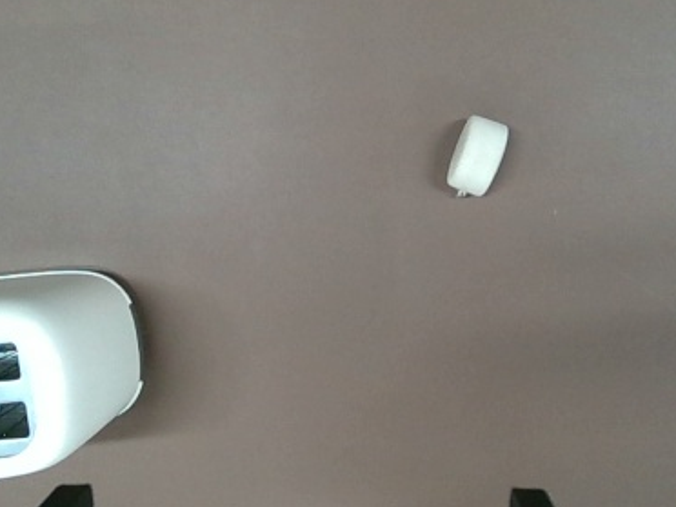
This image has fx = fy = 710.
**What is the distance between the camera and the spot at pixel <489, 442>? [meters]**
0.632 m

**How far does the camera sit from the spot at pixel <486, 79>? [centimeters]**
60.4 cm

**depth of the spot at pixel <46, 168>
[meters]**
0.628 m

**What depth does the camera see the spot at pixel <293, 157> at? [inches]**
24.3 in

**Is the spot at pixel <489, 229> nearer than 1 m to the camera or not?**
yes

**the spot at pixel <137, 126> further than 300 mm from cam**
yes

